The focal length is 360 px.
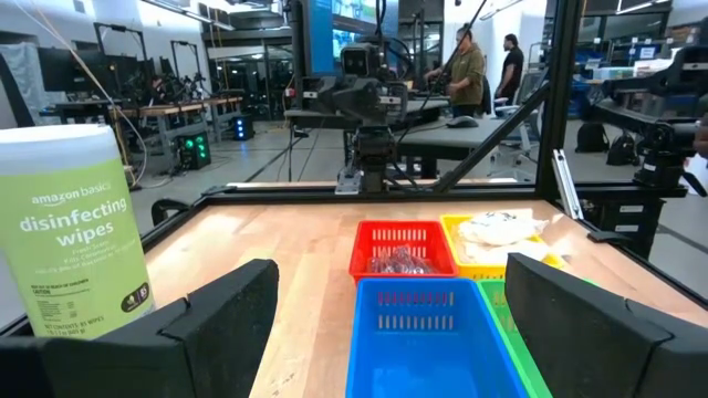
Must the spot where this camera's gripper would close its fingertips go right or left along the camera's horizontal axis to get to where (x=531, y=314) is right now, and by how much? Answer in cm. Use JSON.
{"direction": "right", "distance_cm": 3.5}

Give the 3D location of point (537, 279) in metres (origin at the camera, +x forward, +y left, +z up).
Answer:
(0.089, -0.045, -0.019)

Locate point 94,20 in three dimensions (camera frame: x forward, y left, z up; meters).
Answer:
(3.957, 2.932, 2.040)

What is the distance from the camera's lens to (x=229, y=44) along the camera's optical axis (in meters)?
4.826

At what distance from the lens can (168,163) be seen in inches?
145.63

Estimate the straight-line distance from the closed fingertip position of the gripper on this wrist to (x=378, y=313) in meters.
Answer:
0.278

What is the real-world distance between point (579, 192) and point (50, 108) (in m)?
4.427

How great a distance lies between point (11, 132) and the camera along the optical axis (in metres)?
0.315

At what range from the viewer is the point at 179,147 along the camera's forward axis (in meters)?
3.720

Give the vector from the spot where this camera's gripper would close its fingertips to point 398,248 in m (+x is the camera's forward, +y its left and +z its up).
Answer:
(0.406, -0.050, -0.046)

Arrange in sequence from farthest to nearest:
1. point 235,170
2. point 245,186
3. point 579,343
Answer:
point 235,170, point 245,186, point 579,343

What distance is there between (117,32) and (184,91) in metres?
0.898

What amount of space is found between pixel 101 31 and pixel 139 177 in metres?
1.664

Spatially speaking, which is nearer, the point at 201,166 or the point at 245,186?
the point at 245,186

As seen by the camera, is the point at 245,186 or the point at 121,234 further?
the point at 245,186

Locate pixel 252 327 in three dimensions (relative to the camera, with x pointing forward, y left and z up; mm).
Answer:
(86, 25, -30)

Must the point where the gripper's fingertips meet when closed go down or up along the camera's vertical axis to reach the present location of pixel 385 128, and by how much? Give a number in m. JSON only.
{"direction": "up", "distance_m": 0.170}

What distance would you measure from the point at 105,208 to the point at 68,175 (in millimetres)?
44

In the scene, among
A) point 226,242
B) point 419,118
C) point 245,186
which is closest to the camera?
point 226,242

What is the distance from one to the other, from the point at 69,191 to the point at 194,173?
3686 millimetres

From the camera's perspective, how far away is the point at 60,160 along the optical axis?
0.303m

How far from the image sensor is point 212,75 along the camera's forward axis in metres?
4.881

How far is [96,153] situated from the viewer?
326mm

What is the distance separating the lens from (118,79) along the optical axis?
3.556 m

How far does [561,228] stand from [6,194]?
2.360ft

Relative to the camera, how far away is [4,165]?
0.942 ft

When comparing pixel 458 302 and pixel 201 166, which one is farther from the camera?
pixel 201 166
